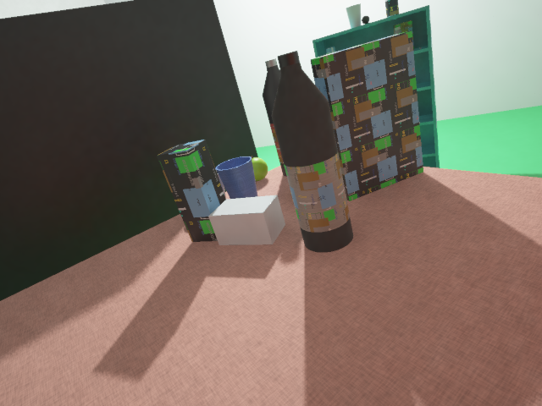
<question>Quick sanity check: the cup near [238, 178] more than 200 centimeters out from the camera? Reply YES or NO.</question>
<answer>NO.</answer>
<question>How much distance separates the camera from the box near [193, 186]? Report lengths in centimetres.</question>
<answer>Approx. 64.2 centimeters.</answer>
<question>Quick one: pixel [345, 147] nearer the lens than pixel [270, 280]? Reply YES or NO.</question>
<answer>NO.</answer>
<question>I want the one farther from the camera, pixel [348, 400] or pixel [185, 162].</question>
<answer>Pixel [185, 162].</answer>
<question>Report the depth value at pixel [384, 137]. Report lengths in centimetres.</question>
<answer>Approx. 67.4 centimeters.</answer>
